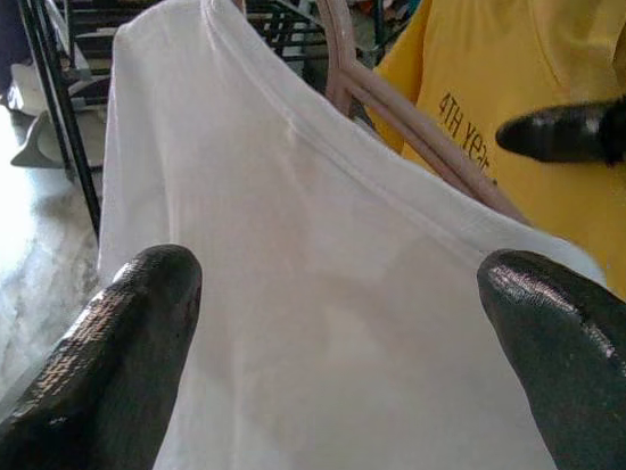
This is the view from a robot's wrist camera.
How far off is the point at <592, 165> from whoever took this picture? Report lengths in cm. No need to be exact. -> ~24 centimeters.
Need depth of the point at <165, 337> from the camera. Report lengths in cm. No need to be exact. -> ~8 centimeters.
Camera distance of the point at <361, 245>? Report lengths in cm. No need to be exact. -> ~16 centimeters.
